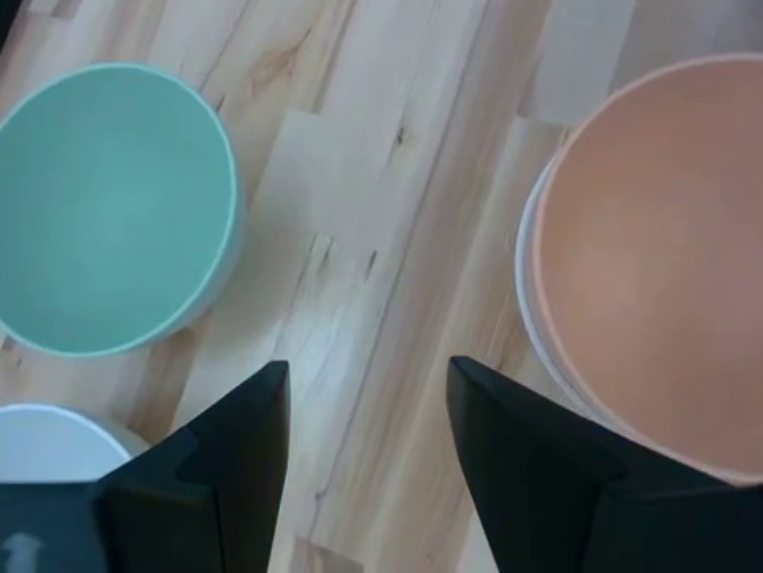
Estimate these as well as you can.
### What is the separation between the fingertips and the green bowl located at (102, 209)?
10.4 inches

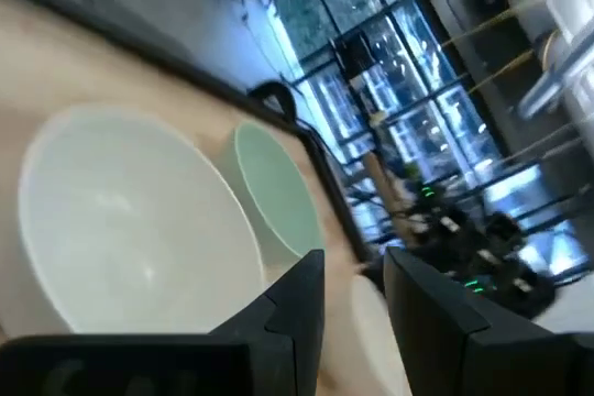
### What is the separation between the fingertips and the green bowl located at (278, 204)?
12.4 inches

